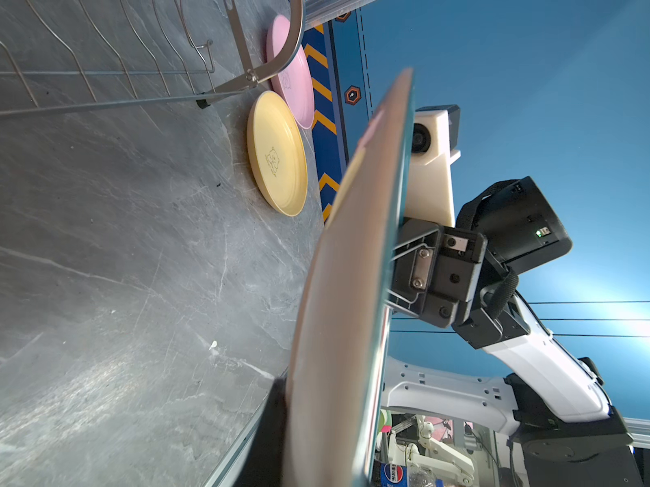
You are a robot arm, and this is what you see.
Along the gripper's pointing direction, the dish rack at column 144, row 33 lies ahead of the fingertips by 27.1 cm.
Measured against the claw, the dish rack lies left.
In the tool frame, the up-or-down offset from the tool line to the dish rack is 13.8 cm up.
